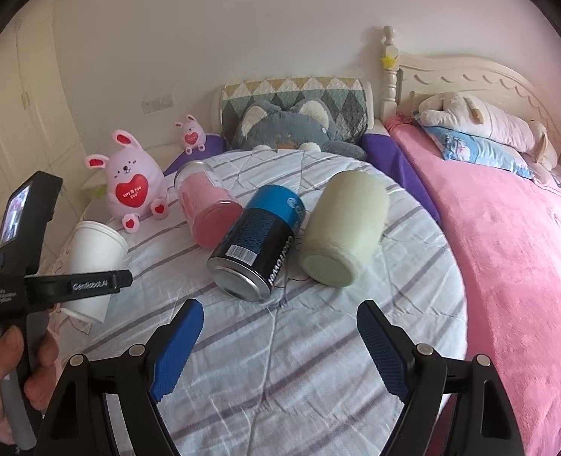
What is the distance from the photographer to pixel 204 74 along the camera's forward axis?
1.037 meters

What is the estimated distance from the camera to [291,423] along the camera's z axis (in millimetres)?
128

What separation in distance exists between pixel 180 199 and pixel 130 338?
18.7cm

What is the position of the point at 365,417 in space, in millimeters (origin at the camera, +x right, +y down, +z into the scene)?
(65, 142, 123)

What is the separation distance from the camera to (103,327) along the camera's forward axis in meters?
0.195

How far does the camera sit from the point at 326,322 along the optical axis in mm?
192

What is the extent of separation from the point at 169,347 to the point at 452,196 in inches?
29.39

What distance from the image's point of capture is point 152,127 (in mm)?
1292

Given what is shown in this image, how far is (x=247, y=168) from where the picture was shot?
0.420 m

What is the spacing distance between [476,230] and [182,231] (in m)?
0.658

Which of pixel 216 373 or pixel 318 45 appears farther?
pixel 318 45

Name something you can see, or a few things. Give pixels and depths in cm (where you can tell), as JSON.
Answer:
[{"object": "striped bedspread", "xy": [283, 361], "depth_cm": 16.9}, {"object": "pink jar", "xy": [208, 214], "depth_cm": 24.5}, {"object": "pink blanket", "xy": [510, 267]}, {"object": "pink bunny toy", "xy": [130, 184], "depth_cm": 30.5}, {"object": "pale green cup", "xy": [344, 236], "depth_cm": 19.1}]

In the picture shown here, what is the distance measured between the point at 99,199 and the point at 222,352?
1.316 metres

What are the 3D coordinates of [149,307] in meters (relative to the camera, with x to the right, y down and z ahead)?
(-0.145, 0.085, 0.218)

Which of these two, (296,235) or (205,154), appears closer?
(296,235)

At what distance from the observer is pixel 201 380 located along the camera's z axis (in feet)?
0.525

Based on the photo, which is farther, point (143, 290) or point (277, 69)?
point (277, 69)

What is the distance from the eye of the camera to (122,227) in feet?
1.093
